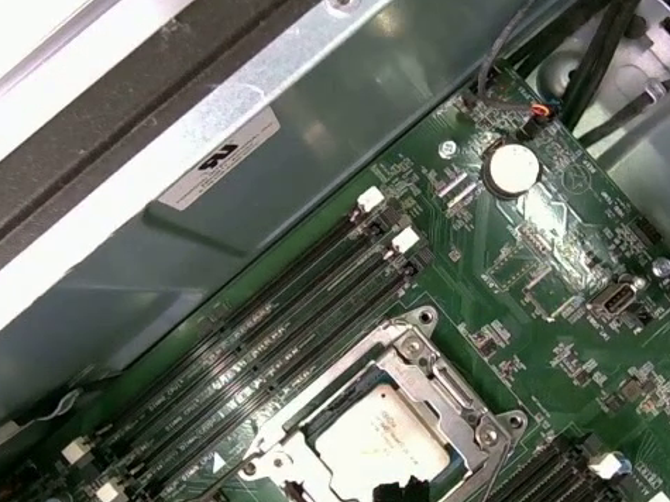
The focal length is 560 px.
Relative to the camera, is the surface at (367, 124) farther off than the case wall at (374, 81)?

yes

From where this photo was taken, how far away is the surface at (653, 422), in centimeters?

approx. 21.8 cm

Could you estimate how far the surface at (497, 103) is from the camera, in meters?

approx. 0.218 m

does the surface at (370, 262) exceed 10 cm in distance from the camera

yes

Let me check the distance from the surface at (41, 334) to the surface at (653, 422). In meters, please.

approx. 0.223 m

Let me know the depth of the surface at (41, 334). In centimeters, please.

approx. 14.2 cm

